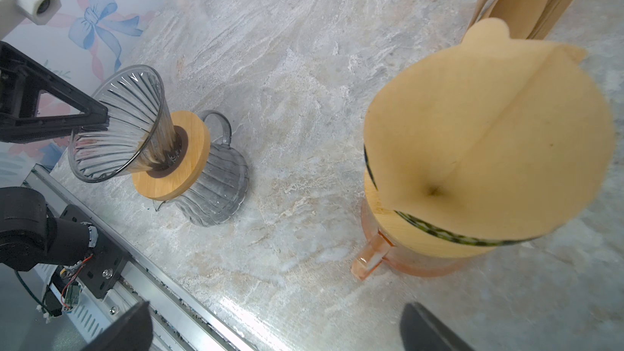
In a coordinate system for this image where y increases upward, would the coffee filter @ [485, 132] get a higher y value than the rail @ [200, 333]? yes
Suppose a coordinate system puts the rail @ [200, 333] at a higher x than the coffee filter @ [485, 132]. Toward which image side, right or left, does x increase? left
